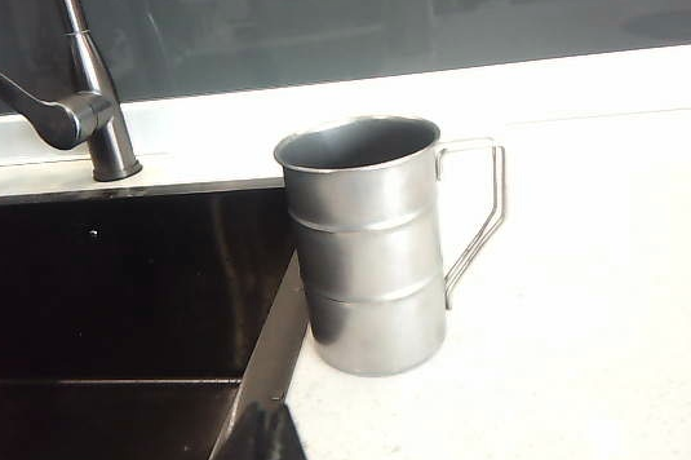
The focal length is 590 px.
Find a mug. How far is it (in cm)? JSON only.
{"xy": [363, 176], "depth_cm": 23.0}
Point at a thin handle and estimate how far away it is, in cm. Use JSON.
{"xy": [472, 144], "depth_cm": 54.3}
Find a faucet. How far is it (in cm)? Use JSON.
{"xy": [88, 115], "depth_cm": 53.2}
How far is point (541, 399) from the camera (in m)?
0.248
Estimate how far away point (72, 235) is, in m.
0.529
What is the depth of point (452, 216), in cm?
41.3
